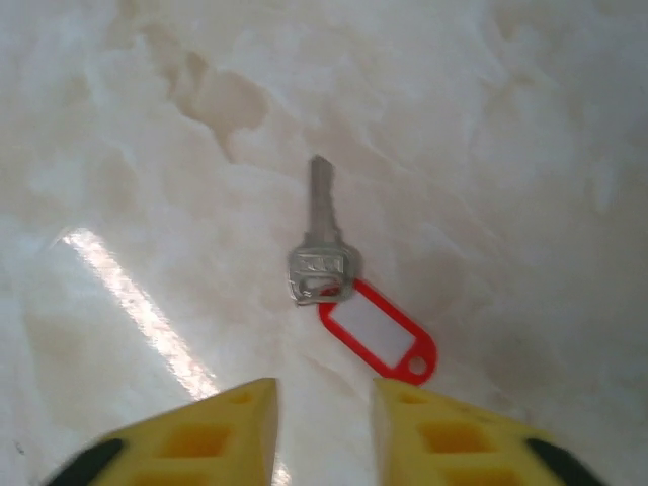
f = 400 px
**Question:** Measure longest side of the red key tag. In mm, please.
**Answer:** It comes to about 41 mm.

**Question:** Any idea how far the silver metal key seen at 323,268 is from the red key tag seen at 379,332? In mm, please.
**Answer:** Estimated: 31 mm.

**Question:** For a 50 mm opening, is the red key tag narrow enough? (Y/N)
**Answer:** Y.

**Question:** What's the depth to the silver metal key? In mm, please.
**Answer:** About 148 mm.

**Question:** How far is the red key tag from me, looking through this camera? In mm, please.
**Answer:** Around 146 mm.

